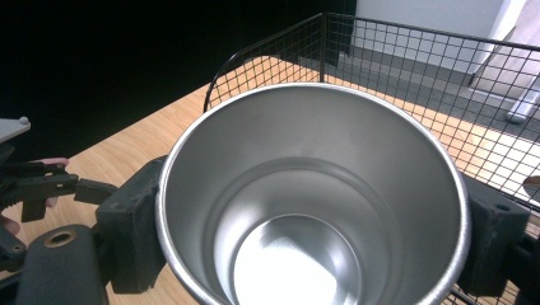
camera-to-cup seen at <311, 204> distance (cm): 11.3
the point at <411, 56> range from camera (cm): 162.6
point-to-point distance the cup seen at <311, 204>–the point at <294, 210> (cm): 0.7
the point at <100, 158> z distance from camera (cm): 44.2
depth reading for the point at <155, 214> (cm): 6.9
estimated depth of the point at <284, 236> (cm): 11.1
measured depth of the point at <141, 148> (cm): 44.9
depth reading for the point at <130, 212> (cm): 6.1
